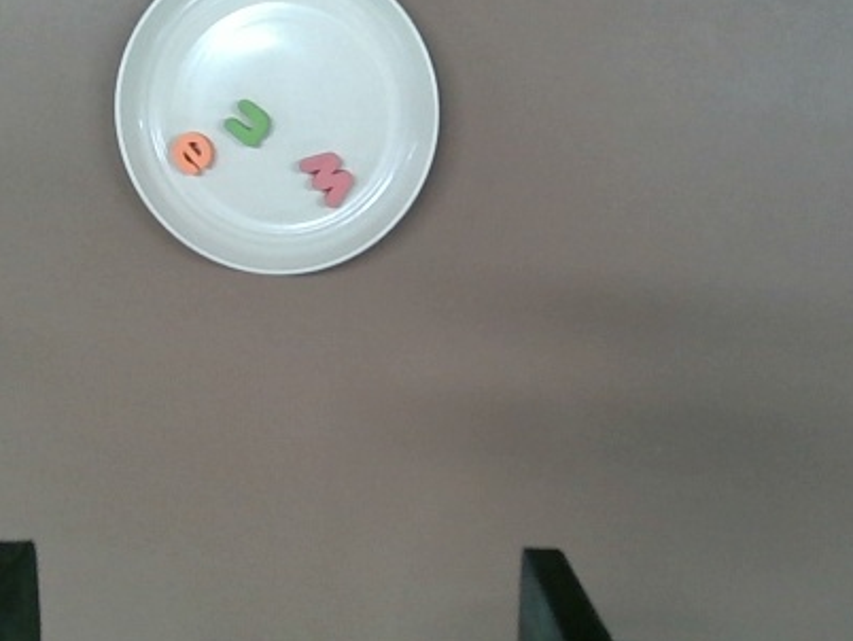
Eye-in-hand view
Question: I'm the arm. In my wrist camera, how far is the beige plate at column 276, row 30 above or below where I'm pointing? In centimeters, please.
Answer: Up by 16.5 cm

Question: Looking down from my wrist, is the beige plate at column 276, row 30 off to my left? Yes or no?
Answer: Yes

Question: Could you estimate how far the beige plate at column 276, row 30 is from the camera? In centimeters, please.
Answer: 51.1 cm

